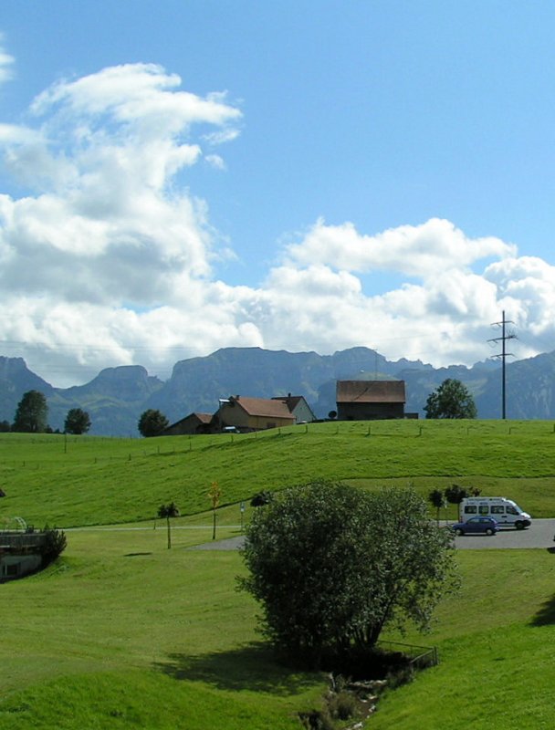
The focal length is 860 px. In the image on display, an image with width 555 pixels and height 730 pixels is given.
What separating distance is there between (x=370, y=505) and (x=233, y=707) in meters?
10.5

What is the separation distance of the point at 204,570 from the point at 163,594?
468 cm

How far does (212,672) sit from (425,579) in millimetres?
9358

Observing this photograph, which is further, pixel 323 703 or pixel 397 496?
pixel 397 496

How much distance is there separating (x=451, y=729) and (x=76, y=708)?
10215 millimetres

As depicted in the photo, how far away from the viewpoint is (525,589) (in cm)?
3712

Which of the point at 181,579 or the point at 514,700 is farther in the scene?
the point at 181,579

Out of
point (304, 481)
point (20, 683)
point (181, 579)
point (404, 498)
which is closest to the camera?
point (20, 683)

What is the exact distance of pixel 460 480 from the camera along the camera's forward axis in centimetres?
7431

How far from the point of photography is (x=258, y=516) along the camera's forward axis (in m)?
32.8

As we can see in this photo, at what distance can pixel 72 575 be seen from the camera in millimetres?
48781

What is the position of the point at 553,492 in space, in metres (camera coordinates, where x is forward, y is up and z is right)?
(70.88, -10.54, 22.85)

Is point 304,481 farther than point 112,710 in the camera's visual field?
Yes

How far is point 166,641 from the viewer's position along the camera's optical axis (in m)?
32.4

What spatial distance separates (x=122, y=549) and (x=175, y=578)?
11.1 meters

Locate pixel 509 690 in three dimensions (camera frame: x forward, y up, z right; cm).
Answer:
(2528, -960, 686)

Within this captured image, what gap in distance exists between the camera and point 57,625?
34375 millimetres

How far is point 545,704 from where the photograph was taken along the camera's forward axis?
911 inches

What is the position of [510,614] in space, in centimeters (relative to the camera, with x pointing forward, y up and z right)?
(3406, -993, 927)

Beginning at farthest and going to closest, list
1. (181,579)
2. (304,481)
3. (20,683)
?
(304,481) > (181,579) > (20,683)

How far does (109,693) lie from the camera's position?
76.8ft

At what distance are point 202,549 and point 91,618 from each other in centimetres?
1723

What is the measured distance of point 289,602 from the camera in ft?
102
